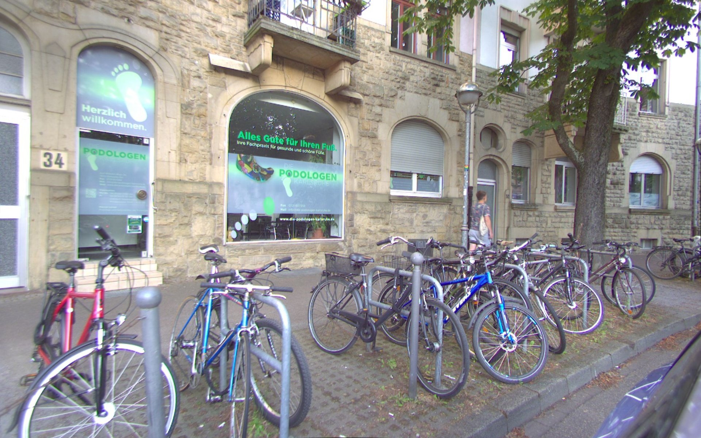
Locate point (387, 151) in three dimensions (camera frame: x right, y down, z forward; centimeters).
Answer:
(107, -155, 919)

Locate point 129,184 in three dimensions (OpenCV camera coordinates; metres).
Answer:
(-3.61, -0.49, 6.05)

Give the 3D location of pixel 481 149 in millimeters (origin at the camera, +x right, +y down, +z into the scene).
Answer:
(4020, -1876, 10786)

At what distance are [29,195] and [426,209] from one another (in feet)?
26.5

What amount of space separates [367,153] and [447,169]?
2.74 metres

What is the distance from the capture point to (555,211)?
12.3 m

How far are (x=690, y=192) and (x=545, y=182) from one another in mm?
6683

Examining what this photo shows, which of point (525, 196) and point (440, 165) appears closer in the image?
point (440, 165)

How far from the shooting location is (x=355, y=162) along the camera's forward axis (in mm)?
8687

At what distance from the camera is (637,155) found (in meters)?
13.3

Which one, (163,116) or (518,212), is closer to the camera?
(163,116)

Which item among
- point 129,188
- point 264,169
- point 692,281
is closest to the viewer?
point 129,188

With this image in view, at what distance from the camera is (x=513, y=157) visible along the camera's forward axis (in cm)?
1159

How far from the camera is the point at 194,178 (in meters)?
6.53

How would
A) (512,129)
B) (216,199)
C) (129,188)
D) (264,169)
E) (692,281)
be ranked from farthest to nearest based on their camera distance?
(512,129) → (692,281) → (264,169) → (216,199) → (129,188)

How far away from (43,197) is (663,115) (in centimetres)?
1855

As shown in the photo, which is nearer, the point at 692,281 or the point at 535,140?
the point at 692,281

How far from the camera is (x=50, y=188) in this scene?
514 centimetres

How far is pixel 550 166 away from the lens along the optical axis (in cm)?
1223

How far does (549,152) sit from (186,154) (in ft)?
36.8

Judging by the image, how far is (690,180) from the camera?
13.9 metres

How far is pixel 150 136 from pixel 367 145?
471 cm

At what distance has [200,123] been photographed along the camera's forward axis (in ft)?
21.6
